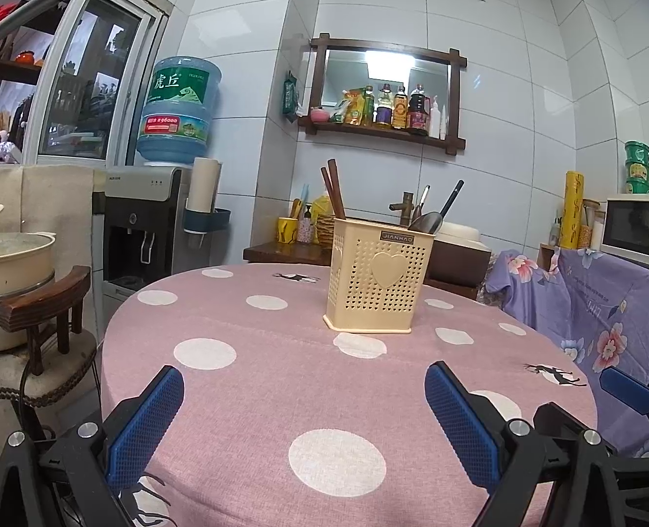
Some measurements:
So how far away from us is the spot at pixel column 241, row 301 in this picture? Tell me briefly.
Maybe 479mm.

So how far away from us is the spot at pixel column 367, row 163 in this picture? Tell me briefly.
Maybe 1325mm.

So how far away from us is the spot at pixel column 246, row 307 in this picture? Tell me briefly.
Maybe 455mm.

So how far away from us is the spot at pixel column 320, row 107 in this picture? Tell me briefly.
Maybe 1286mm.

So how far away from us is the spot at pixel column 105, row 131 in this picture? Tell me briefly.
Maybe 825mm.

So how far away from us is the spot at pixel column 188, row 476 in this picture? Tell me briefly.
Maybe 136mm.

